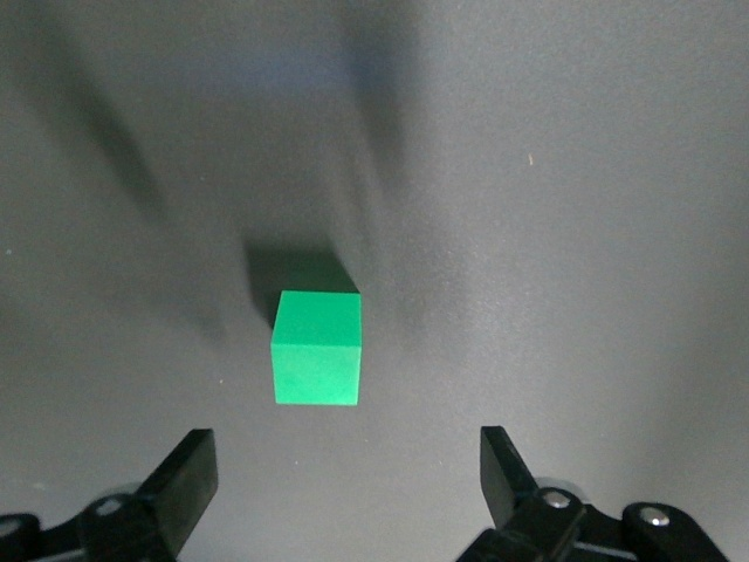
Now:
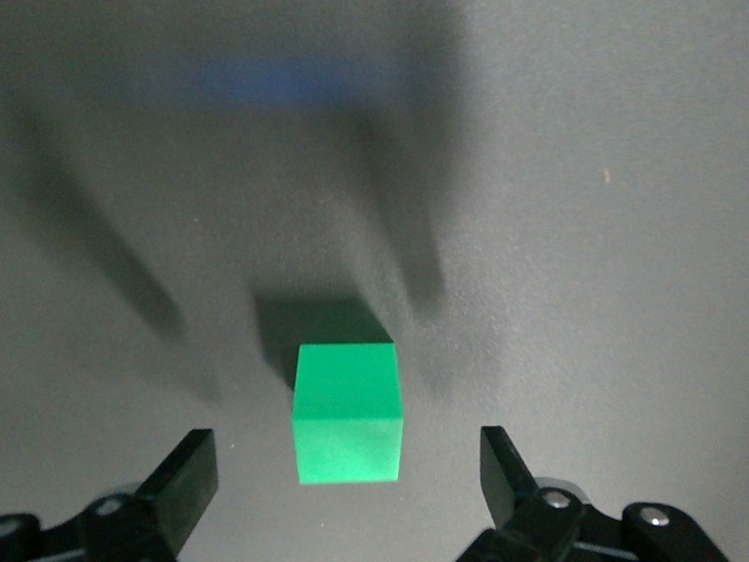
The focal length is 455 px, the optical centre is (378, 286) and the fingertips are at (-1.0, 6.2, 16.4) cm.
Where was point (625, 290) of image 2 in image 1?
[551, 259]
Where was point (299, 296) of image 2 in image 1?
[282, 248]
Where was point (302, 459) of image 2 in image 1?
[278, 379]
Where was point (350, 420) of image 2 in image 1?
[319, 346]
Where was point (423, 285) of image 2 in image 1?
[384, 244]
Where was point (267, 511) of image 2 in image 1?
[248, 445]
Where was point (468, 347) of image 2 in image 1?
[422, 301]
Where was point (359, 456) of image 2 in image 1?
[325, 381]
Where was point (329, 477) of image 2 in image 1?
[300, 398]
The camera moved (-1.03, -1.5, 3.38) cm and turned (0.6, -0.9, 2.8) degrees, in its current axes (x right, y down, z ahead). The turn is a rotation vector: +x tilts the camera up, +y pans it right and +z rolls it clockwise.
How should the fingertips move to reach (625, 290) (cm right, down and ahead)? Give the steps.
Match in image 1: (551, 259)
Lens distortion: small
Corrected for the turn = (551, 259) rotated by (-0.6, 0.9, -2.8) degrees = (558, 255)
Disparity in x = 558 - 625 = -67 px
Pixels from centre = 558 - 378 = 180 px
Depth = (focal length * move right - pixels from centre * move ahead) / disparity = (455 * (-1.03) - 180 * 3.38) / (-67) = (-468.65 - 608.4) / (-67) = -1077.05 / (-67) = 16.1 cm
Right of the camera = (x - centre x) * depth / focal length = (625 - 378) * 16.1 / 455 = 8.7 cm
Down from the camera = (y - centre y) * depth / focal length = (290 - 286) * 16.1 / 455 = 0.1 cm
Offset = (right, down, depth) - fingertips = (8.7, 0.1, 16.1) - (-1.0, 6.2, 16.4) = (9.7, -6.1, -0.3) cm
Would closing now pinch that exact spot? no
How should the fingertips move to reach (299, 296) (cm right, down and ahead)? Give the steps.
Match in image 1: (282, 248)
Lens distortion: small
Corrected for the turn = (282, 248) rotated by (-0.6, 0.9, -2.8) degrees = (288, 257)
Disparity in y = 257 - 296 = -39 px
Pixels from centre = 257 - 286 = -29 px
Depth = (focal length * move down - pixels from centre * move ahead) / disparity = (455 * (-1.5) - (-29) * 3.38) / (-39) = (-682.5 - (-98.02)) / (-39) = -584.48 / (-39) = 15.0 cm
Right of the camera = (x - centre x) * depth / focal length = (299 - 378) * 15.0 / 455 = -2.6 cm
Down from the camera = (y - centre y) * depth / focal length = (296 - 286) * 15.0 / 455 = 0.3 cm
Offset = (right, down, depth) - fingertips = (-2.6, 0.3, 15.0) - (-1.0, 6.2, 16.4) = (-1.6, -5.9, -1.4) cm
Would closing now pinch that exact spot? no
